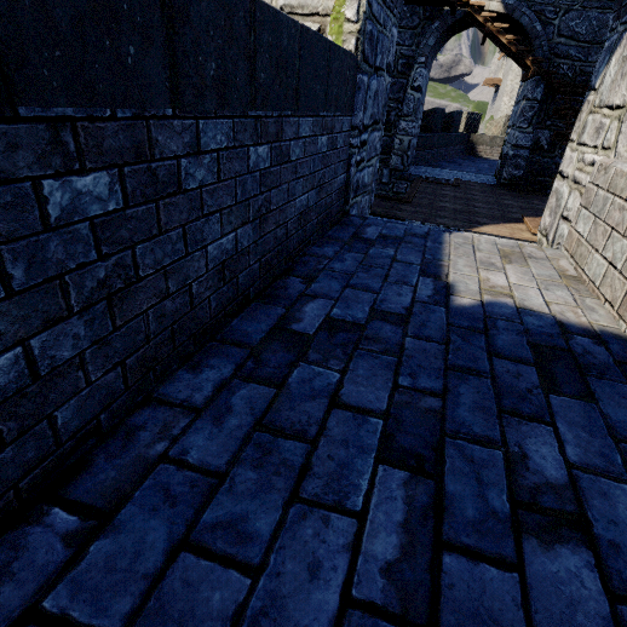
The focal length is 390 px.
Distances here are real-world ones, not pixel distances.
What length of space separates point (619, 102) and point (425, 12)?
8.23 meters

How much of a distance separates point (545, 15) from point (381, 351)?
11687 millimetres

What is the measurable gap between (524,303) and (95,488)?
3022 mm

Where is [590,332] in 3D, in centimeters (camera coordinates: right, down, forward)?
(202, 14, 268)

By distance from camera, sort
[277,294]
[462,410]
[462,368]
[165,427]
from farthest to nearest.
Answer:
[277,294] → [462,368] → [462,410] → [165,427]

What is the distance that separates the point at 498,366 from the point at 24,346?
2.21 m

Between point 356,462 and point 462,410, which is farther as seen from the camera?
point 462,410

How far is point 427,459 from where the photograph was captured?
161 centimetres

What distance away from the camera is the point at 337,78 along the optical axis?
3527 mm

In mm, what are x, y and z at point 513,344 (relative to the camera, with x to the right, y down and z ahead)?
(1304, 201, 2426)

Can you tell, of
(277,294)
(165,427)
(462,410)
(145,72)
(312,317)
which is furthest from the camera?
(277,294)

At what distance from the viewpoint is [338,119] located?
12.6 ft

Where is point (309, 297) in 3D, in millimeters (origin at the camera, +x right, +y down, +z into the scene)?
(-23, -120, 2861)

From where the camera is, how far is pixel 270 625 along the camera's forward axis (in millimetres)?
1068

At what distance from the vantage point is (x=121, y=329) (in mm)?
1622

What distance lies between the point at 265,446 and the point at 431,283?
2.18m

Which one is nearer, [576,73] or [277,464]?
[277,464]

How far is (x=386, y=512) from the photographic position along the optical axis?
1.38 m

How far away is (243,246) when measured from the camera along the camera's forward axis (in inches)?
98.0

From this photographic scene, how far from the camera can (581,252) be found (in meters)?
3.74

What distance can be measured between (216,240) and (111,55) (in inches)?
38.0

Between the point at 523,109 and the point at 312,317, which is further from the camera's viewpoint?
the point at 523,109

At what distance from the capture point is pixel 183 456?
1.55 m
